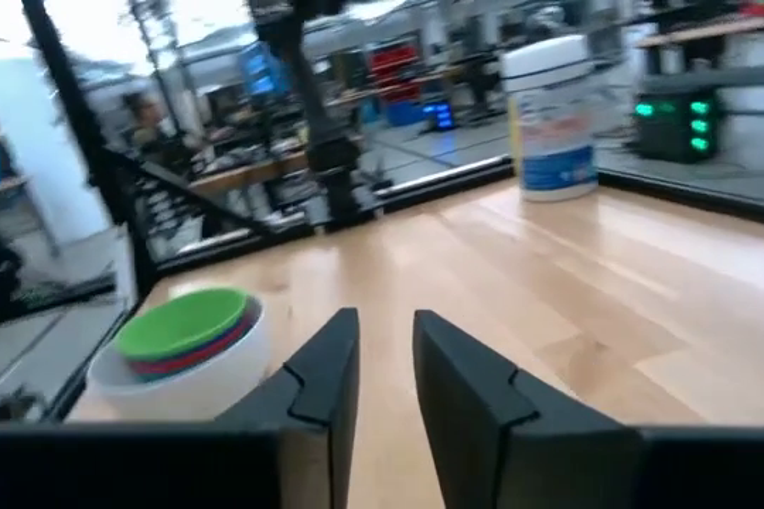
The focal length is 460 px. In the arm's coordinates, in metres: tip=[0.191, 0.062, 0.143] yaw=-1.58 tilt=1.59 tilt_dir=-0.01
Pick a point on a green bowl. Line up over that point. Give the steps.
Green bowl: pixel (186, 320)
Spot straight below the gripper: below the image
Gap right in the image ~ -0.229 m
Gap up in the image ~ 0.341 m
Image right, in the arm's axes = (cos(yaw), sin(yaw)) = (cos(-1.58), sin(-1.58)) = (-0.009, -1.000)
Image up, in the arm's axes = (-sin(yaw), cos(yaw)) = (1.000, -0.009)
Move = gap right * image right + gap up * image up = -0.229 * (-0.009, -1.000) + 0.341 * (1.000, -0.009) = (0.343, 0.226) m
Goal = tip + move = (0.191, 0.062) + (0.343, 0.226) = (0.534, 0.288) m
Distance to move = sqrt(0.343**2 + 0.226**2) = 0.411 m
Lined up to begin with (within 0.02 m)? 0.411 >= 0.02, so no
